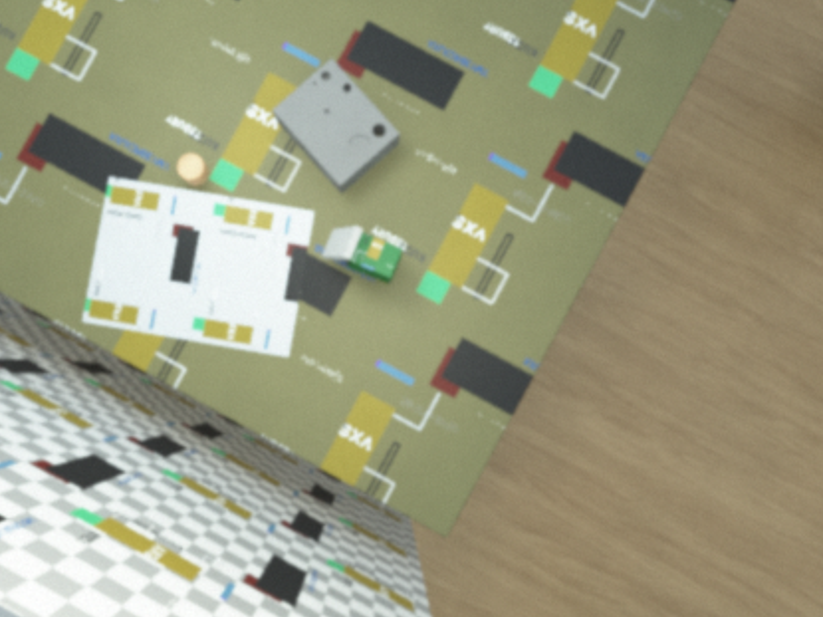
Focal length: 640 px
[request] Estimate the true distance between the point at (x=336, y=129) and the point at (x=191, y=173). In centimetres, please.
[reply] 20.9 centimetres
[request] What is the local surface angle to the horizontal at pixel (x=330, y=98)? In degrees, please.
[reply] 0 degrees
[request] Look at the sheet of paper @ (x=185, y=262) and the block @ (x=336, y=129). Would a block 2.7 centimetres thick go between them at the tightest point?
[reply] yep
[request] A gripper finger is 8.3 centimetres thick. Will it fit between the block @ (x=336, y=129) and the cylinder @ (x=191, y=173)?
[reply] yep
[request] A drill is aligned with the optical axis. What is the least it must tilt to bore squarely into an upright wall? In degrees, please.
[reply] 84 degrees
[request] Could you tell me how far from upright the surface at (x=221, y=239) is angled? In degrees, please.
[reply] 90 degrees
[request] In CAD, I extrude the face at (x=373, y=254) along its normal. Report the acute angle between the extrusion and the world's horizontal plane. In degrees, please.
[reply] 89 degrees
